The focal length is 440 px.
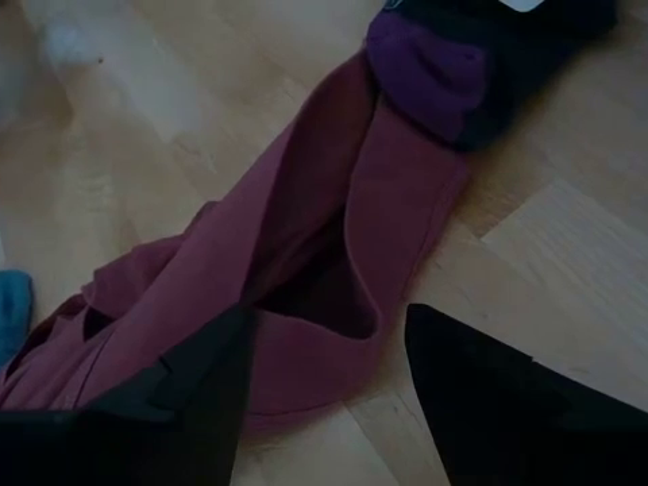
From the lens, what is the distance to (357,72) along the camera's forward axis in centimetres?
17.7

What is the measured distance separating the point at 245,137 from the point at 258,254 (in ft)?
0.42

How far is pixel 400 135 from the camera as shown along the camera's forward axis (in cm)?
18.1

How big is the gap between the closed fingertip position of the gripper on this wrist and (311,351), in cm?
4.8

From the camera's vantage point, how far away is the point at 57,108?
1.099 feet

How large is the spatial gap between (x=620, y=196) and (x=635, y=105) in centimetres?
4.7

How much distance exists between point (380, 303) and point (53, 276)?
0.21 meters

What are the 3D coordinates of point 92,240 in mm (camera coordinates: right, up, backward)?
(-143, 1, -257)

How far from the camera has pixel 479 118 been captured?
0.18 metres

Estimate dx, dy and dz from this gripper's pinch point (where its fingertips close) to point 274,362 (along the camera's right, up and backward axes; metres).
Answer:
(-0.018, -0.022, -0.041)

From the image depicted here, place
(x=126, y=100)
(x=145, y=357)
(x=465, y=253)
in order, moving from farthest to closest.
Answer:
(x=126, y=100), (x=465, y=253), (x=145, y=357)

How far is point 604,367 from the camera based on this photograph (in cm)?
16.1

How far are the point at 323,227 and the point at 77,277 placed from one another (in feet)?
0.54

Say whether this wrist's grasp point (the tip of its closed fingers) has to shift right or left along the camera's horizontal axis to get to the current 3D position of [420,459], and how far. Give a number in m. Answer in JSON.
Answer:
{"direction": "right", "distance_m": 0.034}

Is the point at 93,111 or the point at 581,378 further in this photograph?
the point at 93,111

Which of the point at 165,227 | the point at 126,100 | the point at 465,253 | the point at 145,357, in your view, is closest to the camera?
the point at 145,357

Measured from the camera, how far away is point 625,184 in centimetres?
18.8

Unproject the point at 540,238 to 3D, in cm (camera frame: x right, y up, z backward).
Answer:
(8.8, 0.2, -18.7)

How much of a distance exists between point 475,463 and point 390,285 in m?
0.10

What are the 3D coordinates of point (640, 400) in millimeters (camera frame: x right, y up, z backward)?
(105, -52, -154)

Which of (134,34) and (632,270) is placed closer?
(632,270)

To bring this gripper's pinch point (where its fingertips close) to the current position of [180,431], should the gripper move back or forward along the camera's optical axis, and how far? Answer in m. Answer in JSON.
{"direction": "back", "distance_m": 0.054}

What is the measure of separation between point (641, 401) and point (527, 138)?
0.379 feet

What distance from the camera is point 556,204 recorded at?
0.19 meters

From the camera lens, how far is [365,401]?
176 mm

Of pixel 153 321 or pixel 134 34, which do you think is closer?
pixel 153 321

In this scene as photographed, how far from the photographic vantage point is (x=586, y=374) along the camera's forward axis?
0.16 m
